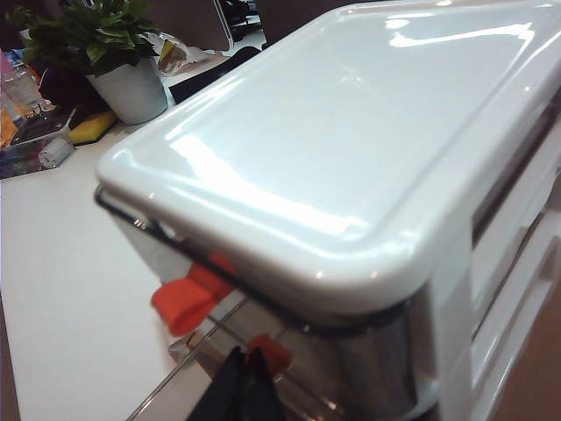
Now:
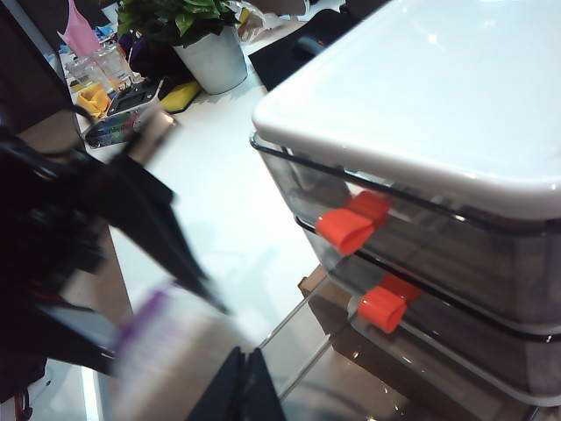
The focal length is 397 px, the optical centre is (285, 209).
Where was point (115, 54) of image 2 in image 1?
[26, 80]
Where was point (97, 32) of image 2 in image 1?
[13, 54]
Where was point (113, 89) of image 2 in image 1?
[20, 117]
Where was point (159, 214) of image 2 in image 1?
moved
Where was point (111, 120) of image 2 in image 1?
[14, 150]
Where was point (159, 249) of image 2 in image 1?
moved
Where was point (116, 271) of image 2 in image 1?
[0, 322]
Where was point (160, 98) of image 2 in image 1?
[71, 128]
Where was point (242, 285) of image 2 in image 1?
[141, 335]
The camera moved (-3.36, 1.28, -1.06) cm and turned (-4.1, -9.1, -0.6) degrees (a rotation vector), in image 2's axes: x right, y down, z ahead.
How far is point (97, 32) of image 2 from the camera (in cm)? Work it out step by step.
Same point in image 1: (13, 54)
Lens distortion: small
With the camera's turn undone = (13, 54) rotated by (4.1, 9.1, 0.6) degrees = (93, 33)
Parallax in x = 93 - 97 = -4 px, too small to triangulate
Depth by eye: about 284.6 cm
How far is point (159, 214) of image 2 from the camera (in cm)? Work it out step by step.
Same point in image 1: it moved, so can't triangulate
Depth by eye: about 21.1 cm
